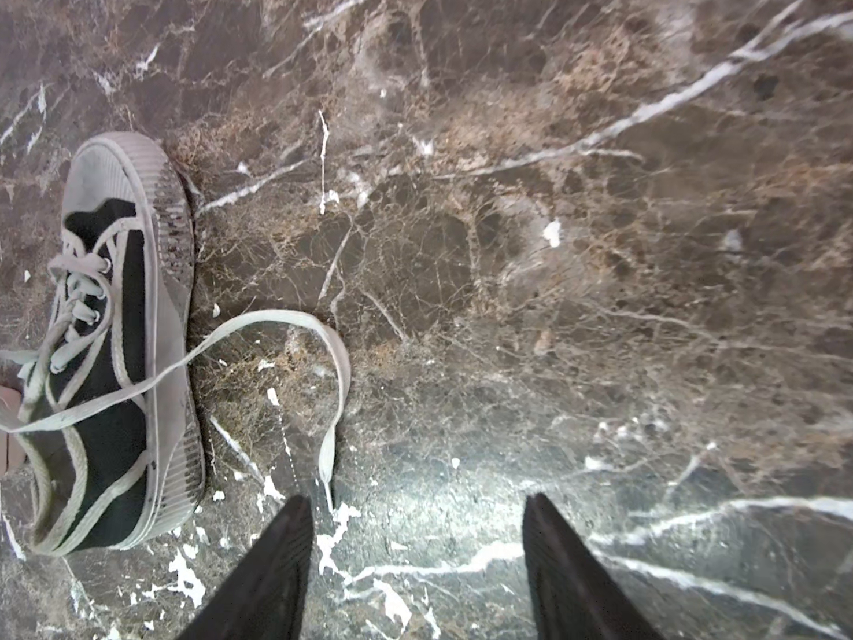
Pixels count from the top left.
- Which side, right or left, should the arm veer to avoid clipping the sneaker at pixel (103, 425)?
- right
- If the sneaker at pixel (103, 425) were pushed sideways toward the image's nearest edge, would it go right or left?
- left
